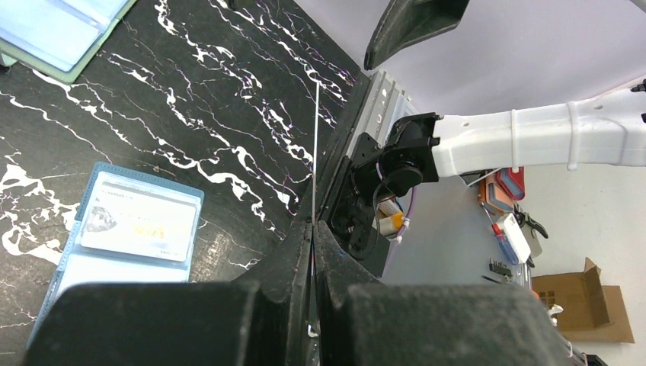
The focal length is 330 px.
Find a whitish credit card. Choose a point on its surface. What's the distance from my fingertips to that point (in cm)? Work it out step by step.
Where the fingertips would meet: at (311, 225), depth ≈ 14.9 cm
Whitish credit card: at (138, 223), depth ≈ 29.7 cm
Ahead = object depth − fingertip depth = 29.7 − 14.9 = 14.8 cm
Right of the fingertips ≈ -16.0 cm
Down from the fingertips ≈ 1.6 cm
Distance = √(ahead² + right² + down²) = √(14.8² + (-16.0)² + 1.6²) = 21.9 cm
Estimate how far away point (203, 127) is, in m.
0.39
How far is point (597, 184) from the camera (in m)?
2.24
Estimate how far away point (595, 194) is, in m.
2.20
